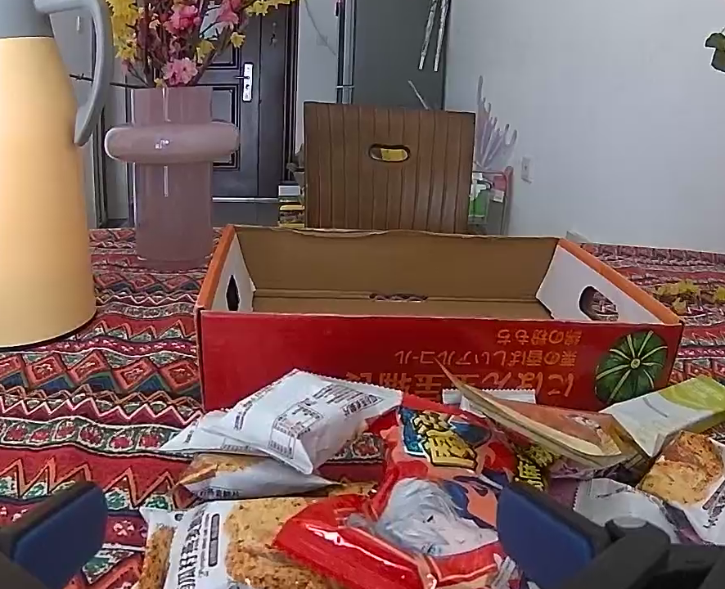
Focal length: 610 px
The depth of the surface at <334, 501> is 21.1 cm.
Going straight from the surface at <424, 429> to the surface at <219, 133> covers 47.2 cm.
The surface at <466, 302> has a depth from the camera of 59.8 cm.
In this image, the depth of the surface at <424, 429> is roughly 26.8 cm.
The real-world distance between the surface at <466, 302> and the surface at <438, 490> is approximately 38.9 cm.
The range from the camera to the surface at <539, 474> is 26.0 cm.
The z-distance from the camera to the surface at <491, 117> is 248.6 cm.
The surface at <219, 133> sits 63.5 cm from the camera.
